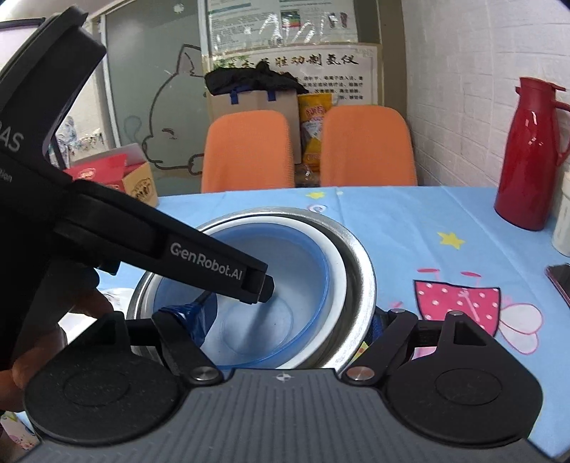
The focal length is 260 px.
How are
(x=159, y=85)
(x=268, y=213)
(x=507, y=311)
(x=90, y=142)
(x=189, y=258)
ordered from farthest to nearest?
1. (x=90, y=142)
2. (x=159, y=85)
3. (x=507, y=311)
4. (x=268, y=213)
5. (x=189, y=258)

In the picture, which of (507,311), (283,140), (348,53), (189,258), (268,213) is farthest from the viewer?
(348,53)

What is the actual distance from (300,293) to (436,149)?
1.08 meters

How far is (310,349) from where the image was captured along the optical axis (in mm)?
93

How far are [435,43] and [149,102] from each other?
62.46 inches

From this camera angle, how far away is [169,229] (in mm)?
82

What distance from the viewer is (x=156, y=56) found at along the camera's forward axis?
1.22 m

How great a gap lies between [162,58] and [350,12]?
1104 mm

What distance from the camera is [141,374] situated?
0.05 meters

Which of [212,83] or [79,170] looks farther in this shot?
[212,83]

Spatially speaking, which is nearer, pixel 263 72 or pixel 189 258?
pixel 189 258

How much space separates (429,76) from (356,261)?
117.4 cm

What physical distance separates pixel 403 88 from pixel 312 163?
2.184 feet

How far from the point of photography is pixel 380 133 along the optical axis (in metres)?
0.92

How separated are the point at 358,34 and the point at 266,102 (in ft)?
2.04

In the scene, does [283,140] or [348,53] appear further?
[348,53]

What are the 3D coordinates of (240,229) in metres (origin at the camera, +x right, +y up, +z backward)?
(-0.028, 0.001, -0.168)

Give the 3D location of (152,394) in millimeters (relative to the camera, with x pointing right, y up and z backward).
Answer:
(-29, -35, -45)

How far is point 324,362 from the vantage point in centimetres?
9.2

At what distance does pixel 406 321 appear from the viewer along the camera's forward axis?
3.34 inches

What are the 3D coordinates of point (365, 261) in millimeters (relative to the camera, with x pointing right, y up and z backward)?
(39, -15, -125)

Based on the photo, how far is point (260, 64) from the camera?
116.0 cm

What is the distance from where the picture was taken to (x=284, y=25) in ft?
3.54
